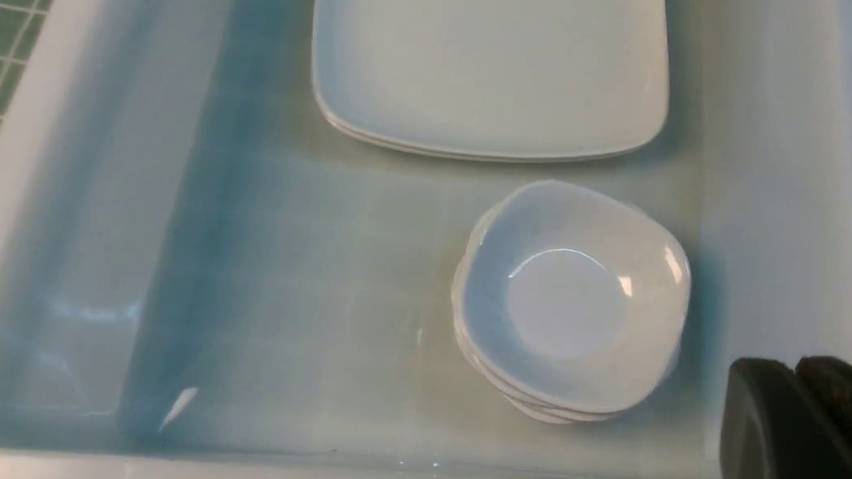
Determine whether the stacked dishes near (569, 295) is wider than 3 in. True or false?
True
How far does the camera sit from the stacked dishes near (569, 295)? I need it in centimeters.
42.7 cm
